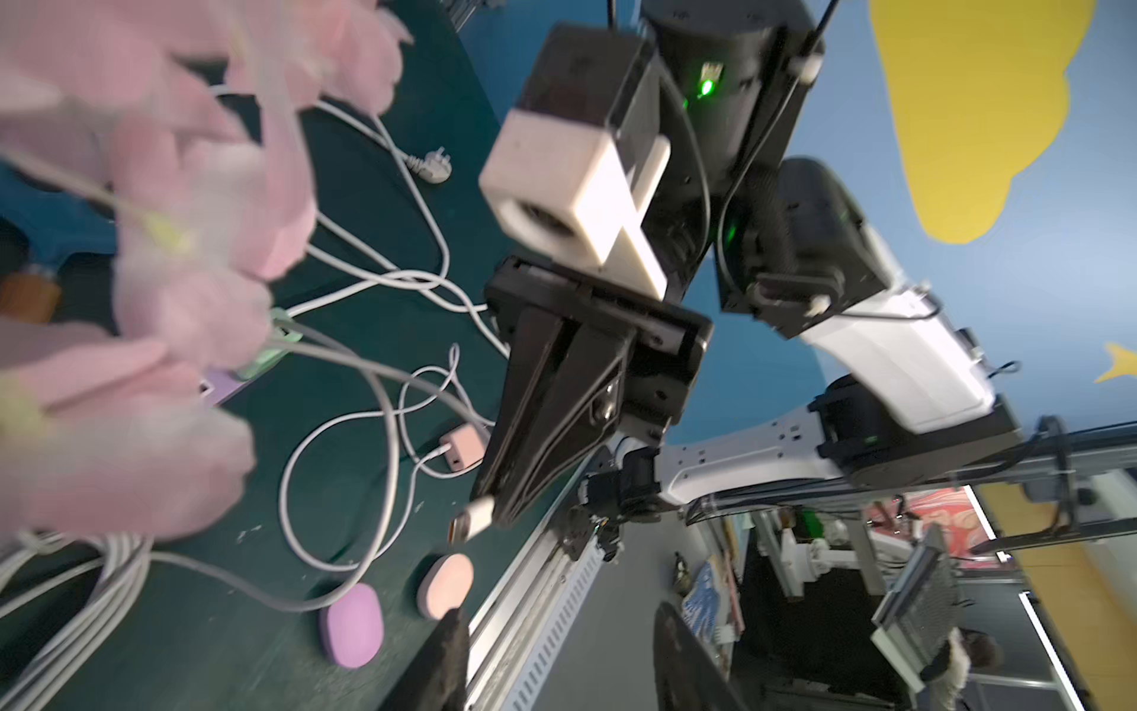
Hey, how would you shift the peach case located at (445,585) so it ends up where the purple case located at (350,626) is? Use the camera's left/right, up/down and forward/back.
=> 5.8 cm to the left, then 0.1 cm down, then 6.5 cm back
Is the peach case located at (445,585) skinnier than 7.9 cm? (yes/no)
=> yes
